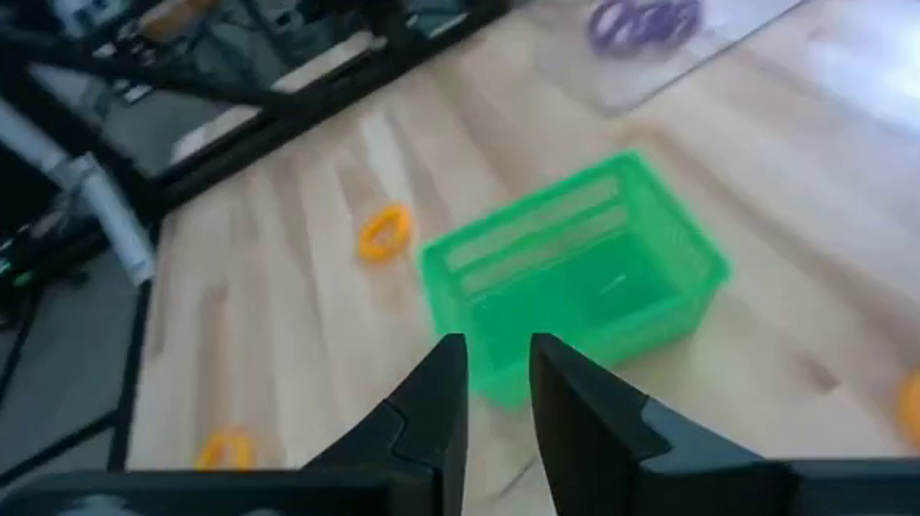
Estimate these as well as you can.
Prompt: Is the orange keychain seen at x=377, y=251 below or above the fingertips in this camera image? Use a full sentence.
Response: In the camera image, the orange keychain seen at x=377, y=251 is above the fingertips.

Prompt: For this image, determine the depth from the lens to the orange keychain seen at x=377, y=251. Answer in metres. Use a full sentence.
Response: Looking through the camera, the orange keychain seen at x=377, y=251 is about 0.43 m away.

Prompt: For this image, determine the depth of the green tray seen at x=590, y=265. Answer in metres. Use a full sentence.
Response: Looking through the camera, the green tray seen at x=590, y=265 is about 0.34 m away.

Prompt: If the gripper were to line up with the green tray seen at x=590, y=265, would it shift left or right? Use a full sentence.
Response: To reach the green tray seen at x=590, y=265, the hand has to go right.

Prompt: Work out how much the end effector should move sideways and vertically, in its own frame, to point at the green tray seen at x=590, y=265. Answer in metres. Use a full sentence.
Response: To center the green tray seen at x=590, y=265 on the tool axis, the gripper moves 0.08 m right and 0.06 m down.

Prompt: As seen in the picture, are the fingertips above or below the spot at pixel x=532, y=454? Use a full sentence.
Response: The fingertips appear above the spot at pixel x=532, y=454 in the picture.

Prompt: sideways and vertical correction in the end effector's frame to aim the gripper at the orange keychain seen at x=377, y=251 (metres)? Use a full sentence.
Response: To center the orange keychain seen at x=377, y=251 on the tool axis, the gripper moves 0.08 m left and 0.08 m down.

